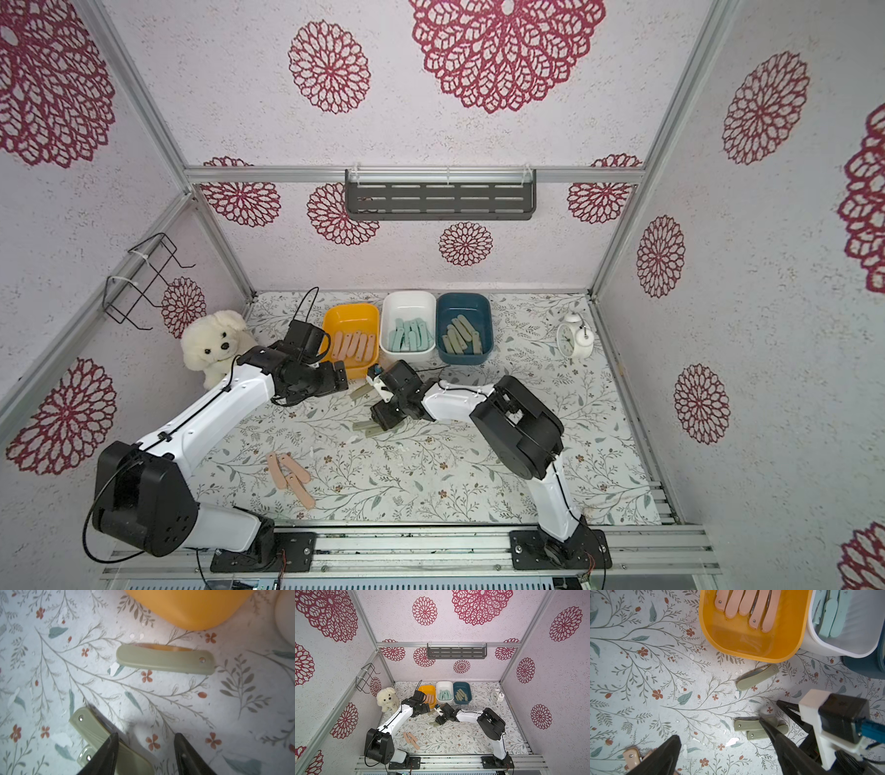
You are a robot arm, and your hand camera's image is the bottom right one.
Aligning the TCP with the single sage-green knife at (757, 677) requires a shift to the right.
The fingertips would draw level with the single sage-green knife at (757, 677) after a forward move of 13.8 centimeters.
